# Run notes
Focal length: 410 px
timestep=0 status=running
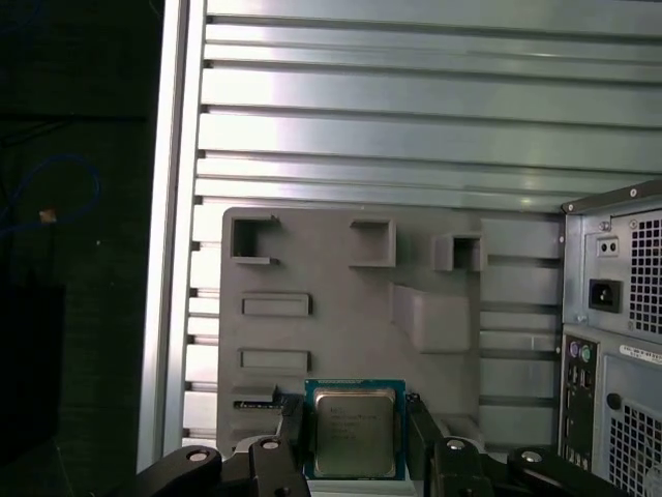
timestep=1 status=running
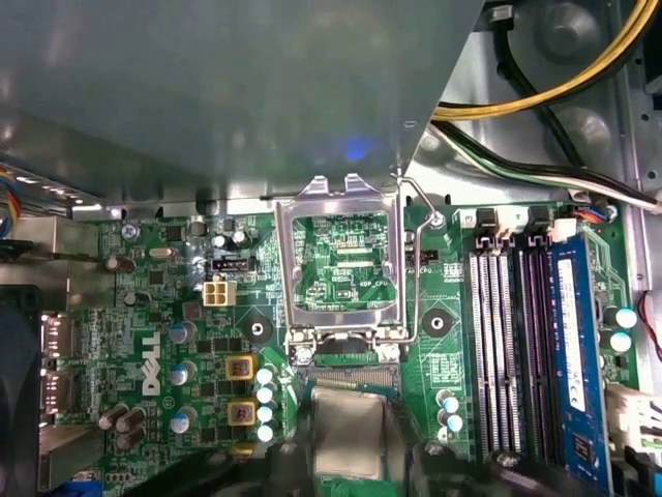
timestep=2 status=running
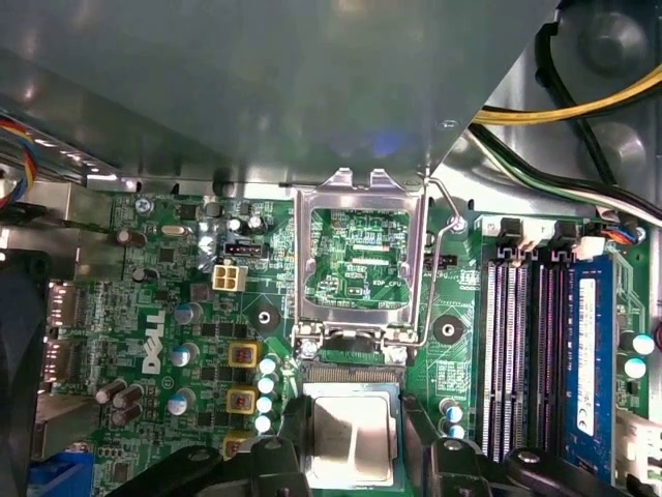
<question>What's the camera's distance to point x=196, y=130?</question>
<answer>About 12.3 cm.</answer>
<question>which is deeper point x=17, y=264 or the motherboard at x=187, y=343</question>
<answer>The motherboard at x=187, y=343 is further.</answer>
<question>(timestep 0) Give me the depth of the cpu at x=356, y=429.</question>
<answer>Maybe 14.7 cm.</answer>
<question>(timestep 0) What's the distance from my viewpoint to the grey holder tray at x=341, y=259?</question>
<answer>The camera is 34.3 cm from the grey holder tray at x=341, y=259.</answer>
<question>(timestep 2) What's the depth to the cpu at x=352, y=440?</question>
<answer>Estimated at 15.2 cm.</answer>
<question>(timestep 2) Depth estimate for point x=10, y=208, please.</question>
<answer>13.4 cm, roughly.</answer>
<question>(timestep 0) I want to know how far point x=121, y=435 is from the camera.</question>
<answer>It's roughly 117.9 cm from the lens.</answer>
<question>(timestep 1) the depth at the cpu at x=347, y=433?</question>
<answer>It's about 15.9 cm away.</answer>
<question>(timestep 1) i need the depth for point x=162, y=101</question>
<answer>It's 9.4 cm away.</answer>
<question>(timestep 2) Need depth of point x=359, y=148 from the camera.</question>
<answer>Somewhere near 13.0 cm.</answer>
